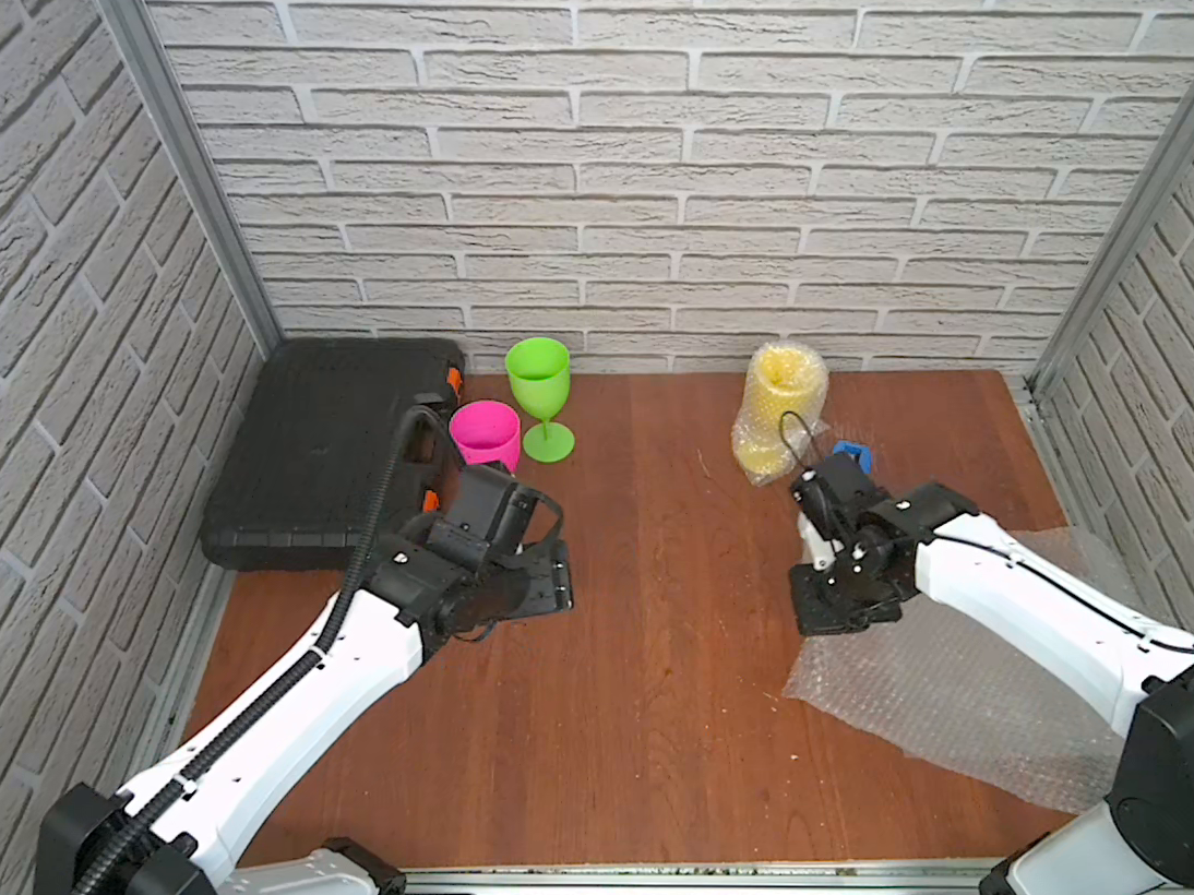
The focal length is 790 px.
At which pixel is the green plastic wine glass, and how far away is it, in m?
(540, 369), 1.043 m
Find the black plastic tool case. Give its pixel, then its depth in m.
(336, 455), 1.039 m
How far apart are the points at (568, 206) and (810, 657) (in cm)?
64.1
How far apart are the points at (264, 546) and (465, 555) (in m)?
0.471
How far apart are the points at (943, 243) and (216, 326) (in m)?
0.996
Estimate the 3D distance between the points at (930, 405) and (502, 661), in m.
0.747
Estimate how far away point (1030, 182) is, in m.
1.018
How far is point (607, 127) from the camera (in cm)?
95.9
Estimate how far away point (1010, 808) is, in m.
0.835
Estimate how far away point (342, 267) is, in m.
1.118
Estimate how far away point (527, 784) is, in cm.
84.8
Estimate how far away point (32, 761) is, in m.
0.736
